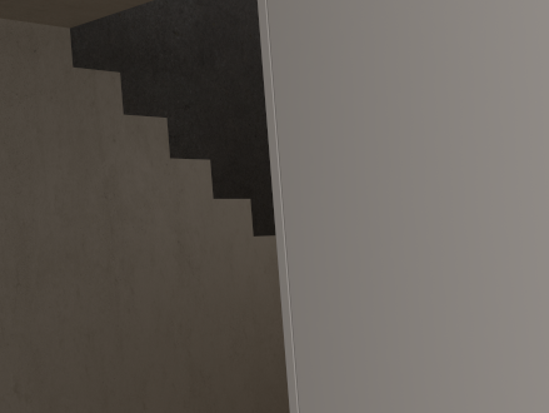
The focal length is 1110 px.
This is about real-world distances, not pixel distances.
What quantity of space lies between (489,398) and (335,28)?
621 millimetres

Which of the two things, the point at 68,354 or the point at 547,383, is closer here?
the point at 547,383

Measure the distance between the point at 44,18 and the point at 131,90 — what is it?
1.50 m

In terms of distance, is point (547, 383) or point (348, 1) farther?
point (348, 1)

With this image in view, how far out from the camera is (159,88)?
6.04 metres

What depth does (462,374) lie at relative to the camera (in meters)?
1.60

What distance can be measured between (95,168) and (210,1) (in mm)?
2075

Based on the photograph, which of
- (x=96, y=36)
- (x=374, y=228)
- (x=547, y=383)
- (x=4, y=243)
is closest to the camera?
(x=547, y=383)

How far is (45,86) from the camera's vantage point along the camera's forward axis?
14.7 feet

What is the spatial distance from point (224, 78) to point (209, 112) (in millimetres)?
247

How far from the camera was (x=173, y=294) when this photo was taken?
488 cm

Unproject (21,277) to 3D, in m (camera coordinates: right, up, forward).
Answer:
(-0.98, -0.28, 4.30)

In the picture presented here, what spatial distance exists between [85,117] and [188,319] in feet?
3.30

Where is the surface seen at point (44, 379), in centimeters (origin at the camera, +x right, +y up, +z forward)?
(-90, -68, 433)

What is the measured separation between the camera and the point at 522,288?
1.54 meters

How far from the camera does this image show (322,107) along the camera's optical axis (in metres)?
1.78

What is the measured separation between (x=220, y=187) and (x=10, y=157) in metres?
2.11

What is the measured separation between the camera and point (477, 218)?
159cm

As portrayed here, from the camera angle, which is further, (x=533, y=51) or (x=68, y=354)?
(x=68, y=354)

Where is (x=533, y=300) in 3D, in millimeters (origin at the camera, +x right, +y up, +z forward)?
(359, -131, 1526)

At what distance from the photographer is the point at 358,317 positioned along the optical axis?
1730 millimetres

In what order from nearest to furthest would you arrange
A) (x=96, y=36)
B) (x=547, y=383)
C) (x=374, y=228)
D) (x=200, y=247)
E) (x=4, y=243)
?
(x=547, y=383) < (x=374, y=228) < (x=4, y=243) < (x=200, y=247) < (x=96, y=36)

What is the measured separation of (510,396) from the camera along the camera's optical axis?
155cm
